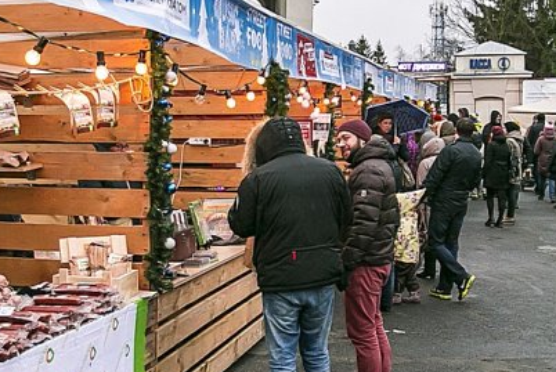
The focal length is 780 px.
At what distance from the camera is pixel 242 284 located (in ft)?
22.9

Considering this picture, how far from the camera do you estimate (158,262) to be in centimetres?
508

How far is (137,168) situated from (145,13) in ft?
3.94

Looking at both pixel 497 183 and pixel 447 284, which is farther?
pixel 497 183

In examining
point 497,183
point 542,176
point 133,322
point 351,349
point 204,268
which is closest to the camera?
point 133,322

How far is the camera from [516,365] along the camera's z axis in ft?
21.7

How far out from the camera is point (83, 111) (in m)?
5.33

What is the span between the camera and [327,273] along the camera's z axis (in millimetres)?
4691

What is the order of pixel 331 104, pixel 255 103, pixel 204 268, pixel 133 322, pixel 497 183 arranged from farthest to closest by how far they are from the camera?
pixel 497 183
pixel 331 104
pixel 255 103
pixel 204 268
pixel 133 322

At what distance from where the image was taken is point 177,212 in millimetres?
5971

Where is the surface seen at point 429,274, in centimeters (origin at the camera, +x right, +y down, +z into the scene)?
(201, 118, 1052)

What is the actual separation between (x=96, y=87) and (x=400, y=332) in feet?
12.7

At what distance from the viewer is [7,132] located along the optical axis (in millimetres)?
5760

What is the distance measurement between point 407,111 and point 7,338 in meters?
11.9

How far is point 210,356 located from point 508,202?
1077 centimetres

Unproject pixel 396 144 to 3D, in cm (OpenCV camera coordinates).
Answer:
(175, -62, 1162)

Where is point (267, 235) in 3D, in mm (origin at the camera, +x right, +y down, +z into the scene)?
(-65, 298, 4711)

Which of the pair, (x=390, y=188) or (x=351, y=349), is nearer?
(x=390, y=188)

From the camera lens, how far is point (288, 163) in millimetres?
4749

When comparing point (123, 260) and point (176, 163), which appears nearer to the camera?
point (123, 260)

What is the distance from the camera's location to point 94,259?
501 centimetres

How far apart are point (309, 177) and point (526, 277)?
6.58 m

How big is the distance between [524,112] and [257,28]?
50.0ft
